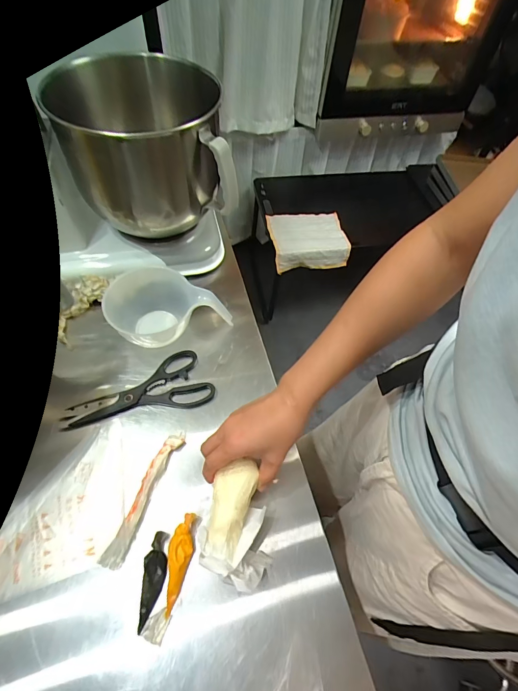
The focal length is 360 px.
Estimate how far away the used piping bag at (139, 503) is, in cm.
42.4
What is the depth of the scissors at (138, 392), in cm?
49.0
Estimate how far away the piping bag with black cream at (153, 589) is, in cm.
38.0
